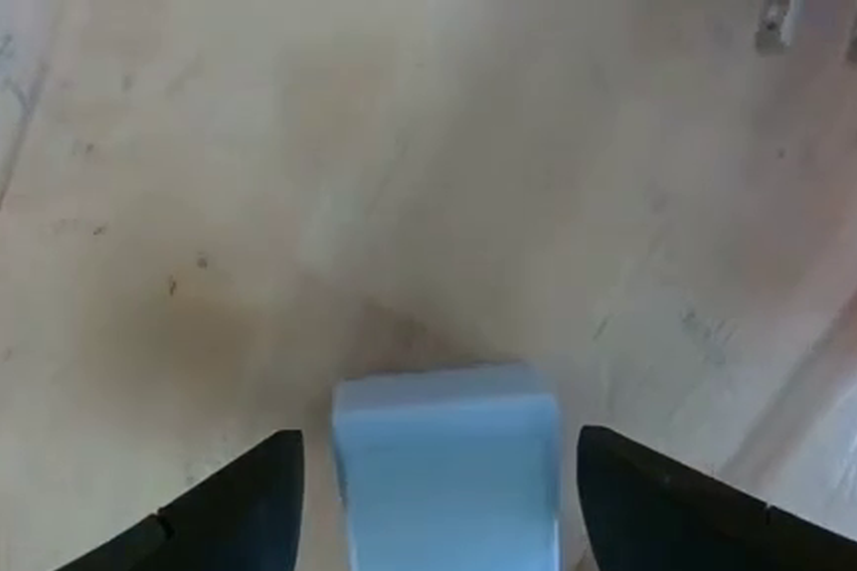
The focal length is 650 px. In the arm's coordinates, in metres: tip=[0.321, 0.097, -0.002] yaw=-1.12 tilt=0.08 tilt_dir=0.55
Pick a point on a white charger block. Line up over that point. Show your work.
White charger block: pixel (446, 434)
Spot straight below the gripper: (454, 462)
Offset right in the picture ≈ -0.002 m
Offset up in the picture ≈ 0.007 m
Picture right, in the arm's axes = (cos(yaw), sin(yaw)) = (cos(-1.12), sin(-1.12)) = (0.436, -0.900)
Picture up, in the arm's axes = (-sin(yaw), cos(yaw)) = (0.900, 0.436)
Move = offset right · picture right + offset up · picture up = -0.002 · (0.436, -0.900) + 0.007 · (0.900, 0.436) = (0.005, 0.005) m
New position = tip + move = (0.321, 0.097) + (0.005, 0.005) = (0.326, 0.102) m
Distance to move = √(0.005² + 0.005²) = 0.007 m
Lined up before moving (within 0.02 m)? 0.007 < 0.02, so yes
